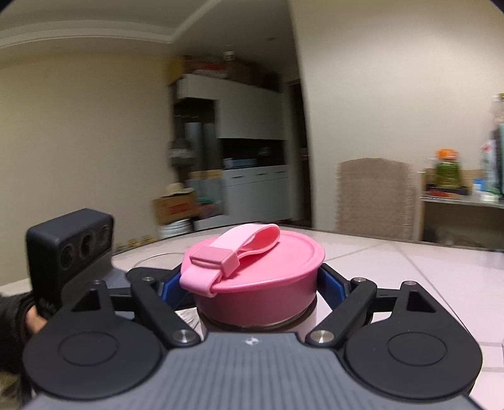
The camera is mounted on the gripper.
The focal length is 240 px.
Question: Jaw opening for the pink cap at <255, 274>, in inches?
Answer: About 2.9 inches.

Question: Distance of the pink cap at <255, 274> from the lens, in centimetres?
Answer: About 11.2 centimetres from the camera.

